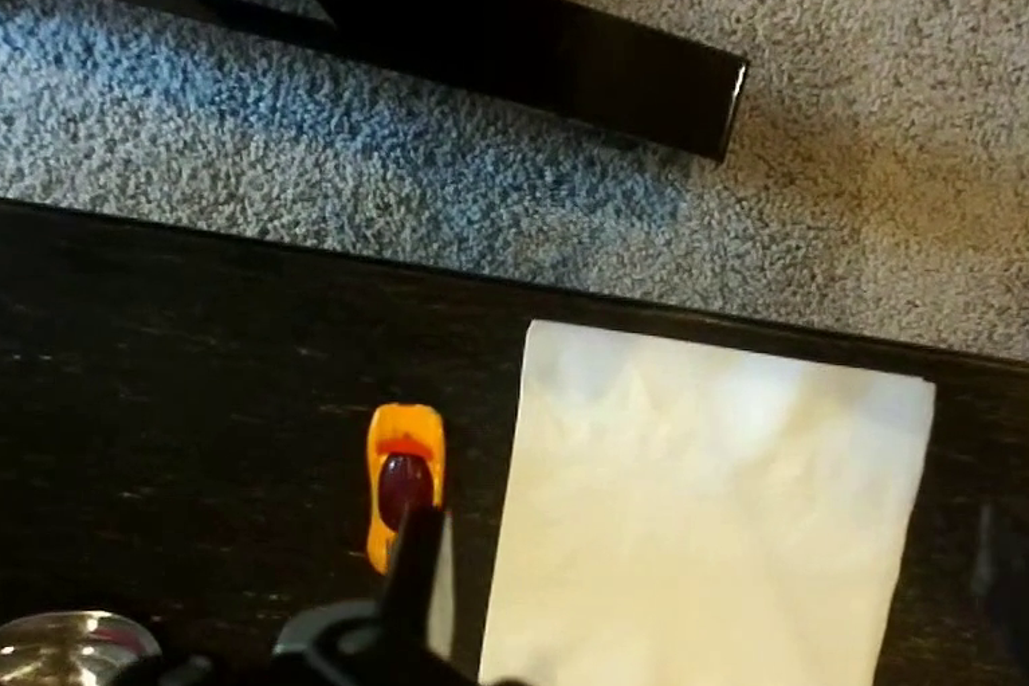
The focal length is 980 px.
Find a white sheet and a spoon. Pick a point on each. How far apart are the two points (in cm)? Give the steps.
White sheet: pixel (715, 524), depth ~ 40.4 cm
Spoon: pixel (70, 658), depth ~ 39.4 cm
Offset across the image ~ 26.5 cm
Depth offset = 40.4 - 39.4 = 1.0 cm
Total distance = sqrt(offset across the image**2 + depth offset**2) = sqrt(26.5**2 + 1.0**2) = 26.5 cm
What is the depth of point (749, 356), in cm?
39.5
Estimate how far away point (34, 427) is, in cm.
39.8
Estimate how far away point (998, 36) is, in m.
0.763
